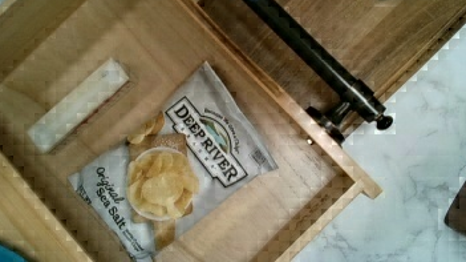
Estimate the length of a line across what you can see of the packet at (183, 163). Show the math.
Real size ~ 16.8 cm
Edge pixels: (109, 226), (242, 114)
Apparent size = sqrt((242 - 109)**2 + (226 - 114)**2) = 174 px
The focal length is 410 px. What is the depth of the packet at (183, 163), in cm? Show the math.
Depth = focal length * real size / apparent size = 410 * 16.8 / 174 = 39.6 cm
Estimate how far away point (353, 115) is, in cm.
43.1
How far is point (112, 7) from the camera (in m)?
0.457
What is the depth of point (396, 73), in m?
0.442
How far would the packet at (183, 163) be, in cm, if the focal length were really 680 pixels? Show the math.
Depth = focal length * real size / apparent size = 680 * 16.8 / 174 = 65.7 cm
